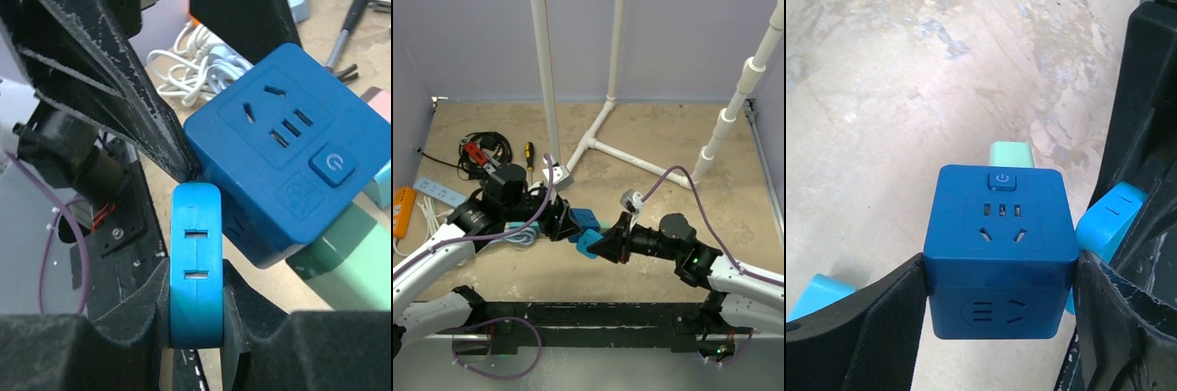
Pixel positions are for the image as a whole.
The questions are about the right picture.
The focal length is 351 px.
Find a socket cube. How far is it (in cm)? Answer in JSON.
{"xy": [1001, 236], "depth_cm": 13.5}
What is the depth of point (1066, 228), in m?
0.14
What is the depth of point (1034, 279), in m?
0.14
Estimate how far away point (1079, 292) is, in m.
0.13
